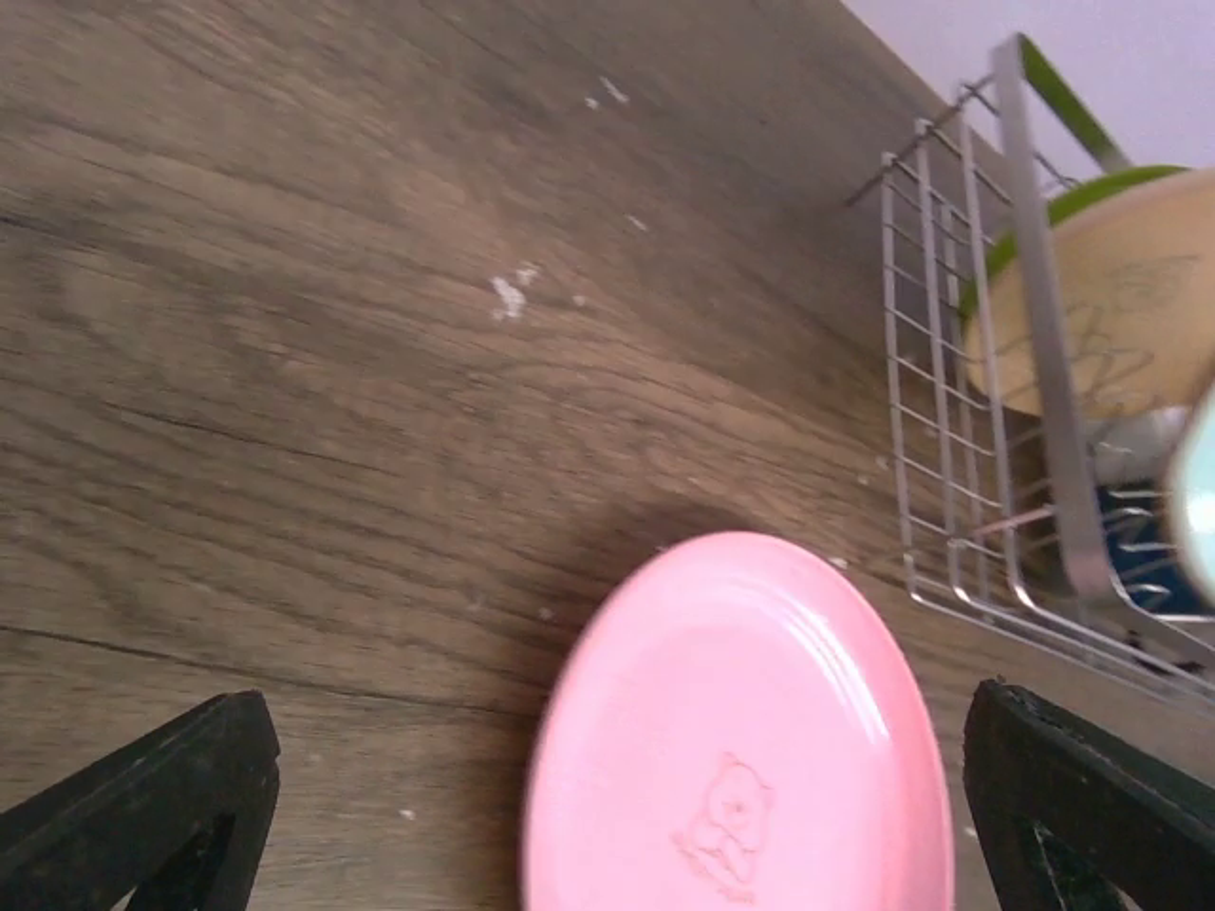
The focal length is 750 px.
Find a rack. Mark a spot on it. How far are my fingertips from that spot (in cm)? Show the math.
Where the fingertips would meet: at (619, 732), depth ≈ 9.5 cm
Rack: at (976, 450), depth ≈ 44.7 cm
Ahead = object depth − fingertip depth = 44.7 − 9.5 = 35.2 cm
Right of the fingertips ≈ 21.8 cm
Down from the fingertips ≈ -4.1 cm
Straight-line distance = √(ahead² + right² + down²) = √(35.2² + 21.8² + (-4.1)²) = 41.6 cm
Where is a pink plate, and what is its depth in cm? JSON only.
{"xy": [735, 754], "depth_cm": 27.4}
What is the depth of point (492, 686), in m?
0.230
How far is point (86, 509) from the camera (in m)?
0.180
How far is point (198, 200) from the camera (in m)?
0.217
